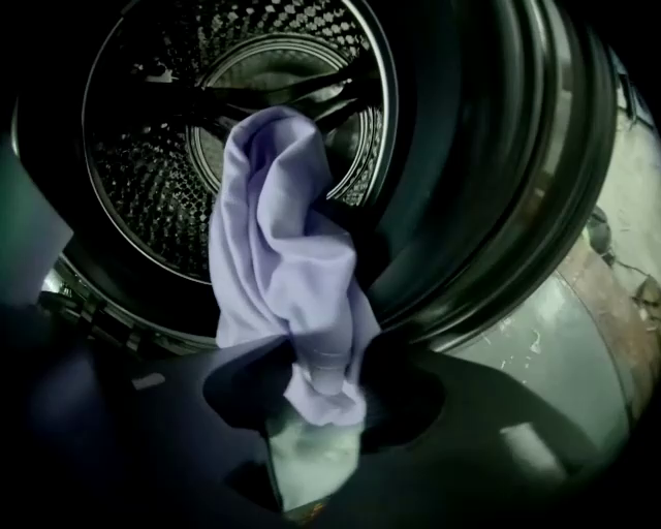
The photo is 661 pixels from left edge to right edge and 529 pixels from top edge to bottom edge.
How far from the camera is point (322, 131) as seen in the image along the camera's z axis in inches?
13.12

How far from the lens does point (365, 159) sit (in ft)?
1.277

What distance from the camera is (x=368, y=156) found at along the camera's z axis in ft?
1.253

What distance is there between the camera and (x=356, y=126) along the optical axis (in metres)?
0.329

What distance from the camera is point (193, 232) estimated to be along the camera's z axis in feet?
1.015

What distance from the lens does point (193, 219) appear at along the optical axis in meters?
0.321

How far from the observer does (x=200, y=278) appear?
189 mm

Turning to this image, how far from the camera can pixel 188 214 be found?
31.2 cm

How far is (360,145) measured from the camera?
36.4 centimetres
